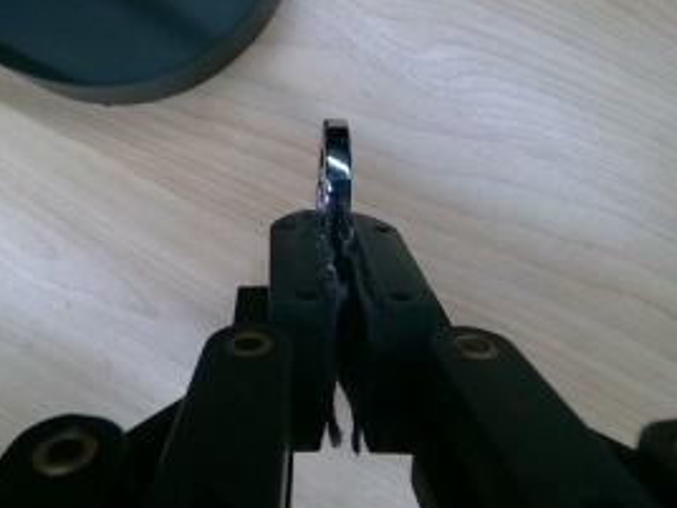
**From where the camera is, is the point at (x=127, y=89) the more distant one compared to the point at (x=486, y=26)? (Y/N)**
N

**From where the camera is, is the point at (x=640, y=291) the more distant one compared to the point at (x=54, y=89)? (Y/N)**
Y

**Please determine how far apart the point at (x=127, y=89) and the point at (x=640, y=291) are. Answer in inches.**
About 8.9 inches

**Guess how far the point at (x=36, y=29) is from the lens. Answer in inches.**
About 8.6 inches

